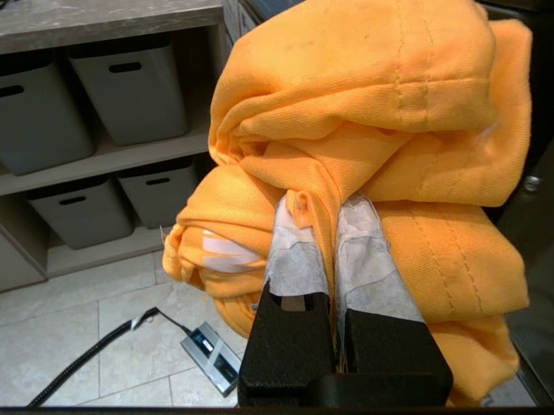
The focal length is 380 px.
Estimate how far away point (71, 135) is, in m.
1.053
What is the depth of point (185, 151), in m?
1.163
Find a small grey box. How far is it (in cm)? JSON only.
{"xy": [123, 67], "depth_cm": 97.3}
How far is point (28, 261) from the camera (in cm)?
126.1
